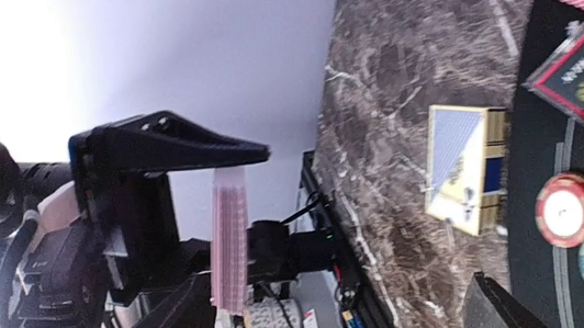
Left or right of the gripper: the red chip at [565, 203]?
right
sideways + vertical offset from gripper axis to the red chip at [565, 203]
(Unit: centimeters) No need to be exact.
right 13 centimeters, down 4 centimeters
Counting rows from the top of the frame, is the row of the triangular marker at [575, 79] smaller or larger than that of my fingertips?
smaller
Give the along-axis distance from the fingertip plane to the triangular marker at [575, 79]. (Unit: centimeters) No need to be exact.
around 11 centimeters
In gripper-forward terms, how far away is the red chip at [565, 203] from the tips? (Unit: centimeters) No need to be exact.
around 8 centimeters
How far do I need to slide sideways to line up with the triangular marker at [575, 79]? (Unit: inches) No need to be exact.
right 5 inches
